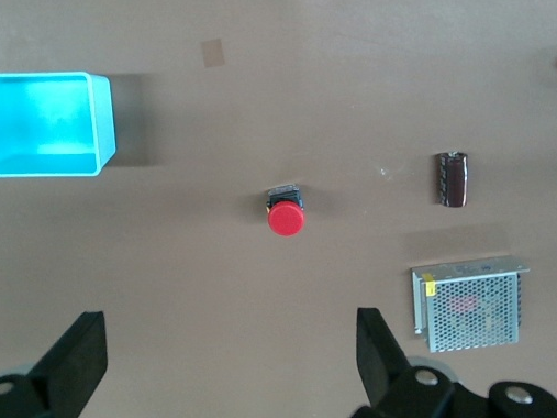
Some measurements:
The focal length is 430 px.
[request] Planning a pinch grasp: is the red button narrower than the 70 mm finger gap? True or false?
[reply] True
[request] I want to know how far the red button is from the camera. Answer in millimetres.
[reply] 453 mm
